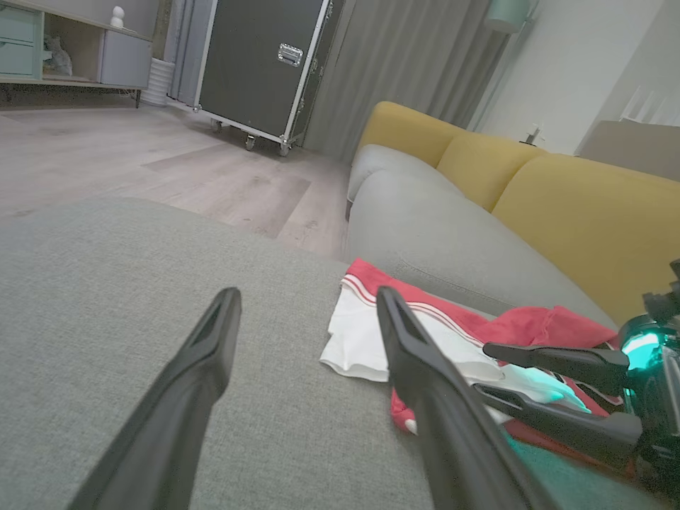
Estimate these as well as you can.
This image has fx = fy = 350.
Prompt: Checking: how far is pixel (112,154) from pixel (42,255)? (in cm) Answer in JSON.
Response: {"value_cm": 155.9}

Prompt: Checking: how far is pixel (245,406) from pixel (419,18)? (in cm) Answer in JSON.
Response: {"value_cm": 370.9}

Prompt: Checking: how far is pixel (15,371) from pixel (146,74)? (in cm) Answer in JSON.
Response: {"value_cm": 287.4}

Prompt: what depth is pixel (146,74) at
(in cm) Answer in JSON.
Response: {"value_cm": 238.9}

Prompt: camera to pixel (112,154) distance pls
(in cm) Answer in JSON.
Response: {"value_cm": 150.3}

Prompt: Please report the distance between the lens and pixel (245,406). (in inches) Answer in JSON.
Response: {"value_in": 7.8}

